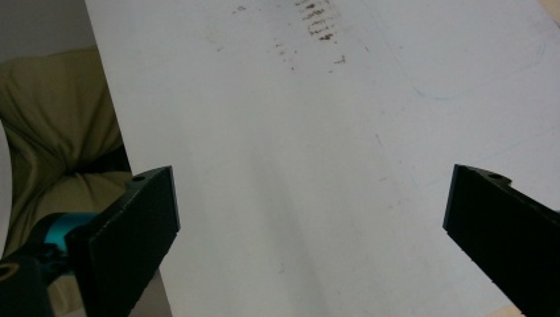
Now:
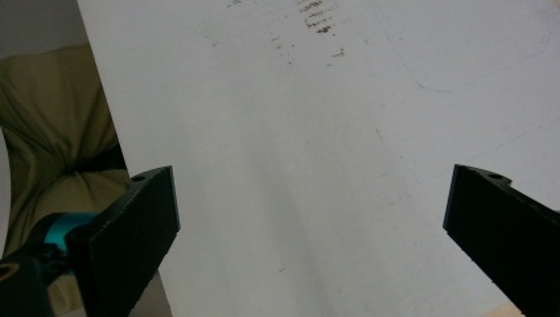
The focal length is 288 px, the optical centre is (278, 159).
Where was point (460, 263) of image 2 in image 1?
[458, 267]
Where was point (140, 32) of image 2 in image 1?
[146, 36]
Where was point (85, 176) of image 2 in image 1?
[86, 177]
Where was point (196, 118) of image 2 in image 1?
[199, 120]
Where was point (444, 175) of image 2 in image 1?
[443, 180]
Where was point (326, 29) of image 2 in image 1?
[328, 37]
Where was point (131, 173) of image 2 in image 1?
[133, 173]
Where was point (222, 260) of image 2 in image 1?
[222, 261]
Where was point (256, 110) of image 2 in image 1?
[259, 113]
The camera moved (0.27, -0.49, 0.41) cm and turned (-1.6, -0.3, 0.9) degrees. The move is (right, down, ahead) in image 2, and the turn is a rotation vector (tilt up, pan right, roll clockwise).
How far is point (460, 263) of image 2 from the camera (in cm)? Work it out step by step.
Same point in image 1: (458, 267)
Lens distortion: small
Without the rotation = (458, 267) rotated by (1.6, 0.3, -0.9) degrees = (460, 255)
Shift in y = 255 - 263 = -8 px, too small to triangulate
Depth ≈ 25.5 cm
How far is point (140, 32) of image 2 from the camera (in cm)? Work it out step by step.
Same point in image 1: (146, 36)
Lens distortion: small
Without the rotation = (146, 36) rotated by (1.6, 0.3, -0.9) degrees = (144, 29)
Shift in x = 144 - 140 = 4 px, too small to triangulate
Depth ≈ 30.2 cm
